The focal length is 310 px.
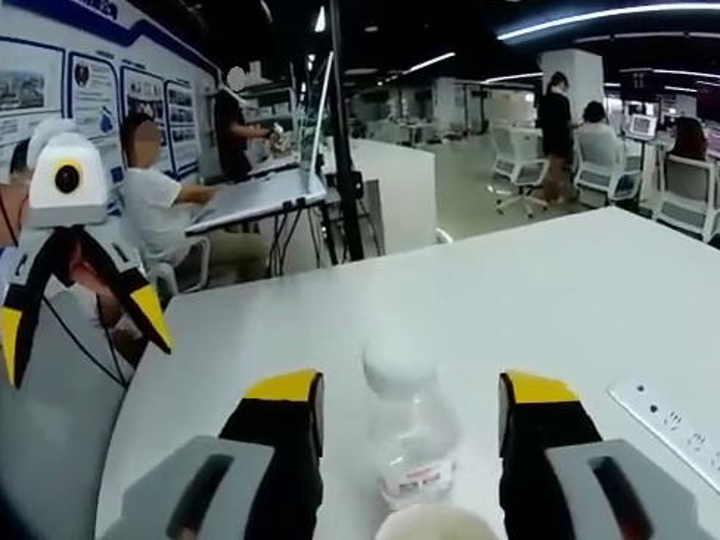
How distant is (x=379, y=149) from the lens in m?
2.484

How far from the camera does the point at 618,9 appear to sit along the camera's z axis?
72.32 inches

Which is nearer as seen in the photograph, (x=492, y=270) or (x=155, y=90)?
(x=492, y=270)

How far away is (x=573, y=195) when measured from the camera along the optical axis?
267.8 cm

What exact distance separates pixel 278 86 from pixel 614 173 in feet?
16.080

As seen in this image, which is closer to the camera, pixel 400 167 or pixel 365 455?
pixel 365 455

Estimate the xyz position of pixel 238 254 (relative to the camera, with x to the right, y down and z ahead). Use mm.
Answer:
(-623, -65, 1505)

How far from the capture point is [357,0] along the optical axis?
291.0 centimetres

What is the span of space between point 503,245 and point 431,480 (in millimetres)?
533

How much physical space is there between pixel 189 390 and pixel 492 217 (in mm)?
2931

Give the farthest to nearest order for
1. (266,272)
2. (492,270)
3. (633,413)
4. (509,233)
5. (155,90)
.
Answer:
1. (155,90)
2. (266,272)
3. (509,233)
4. (492,270)
5. (633,413)

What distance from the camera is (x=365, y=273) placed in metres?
0.564

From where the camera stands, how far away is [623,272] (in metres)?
0.413

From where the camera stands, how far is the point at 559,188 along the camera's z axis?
2.657m

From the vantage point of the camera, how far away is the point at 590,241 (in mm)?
539

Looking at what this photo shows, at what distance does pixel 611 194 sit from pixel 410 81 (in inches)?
152.78

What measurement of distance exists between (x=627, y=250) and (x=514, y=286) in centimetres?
32.1

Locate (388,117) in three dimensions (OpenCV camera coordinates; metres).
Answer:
(0.432, -2.546, 4.758)

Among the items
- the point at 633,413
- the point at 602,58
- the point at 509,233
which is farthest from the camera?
the point at 602,58

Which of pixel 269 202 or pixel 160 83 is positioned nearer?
pixel 269 202

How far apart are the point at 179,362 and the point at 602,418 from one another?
0.524m

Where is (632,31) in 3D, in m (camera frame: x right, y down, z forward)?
(4.196, -3.704, 2.314)

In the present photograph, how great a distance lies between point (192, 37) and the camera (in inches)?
115.07
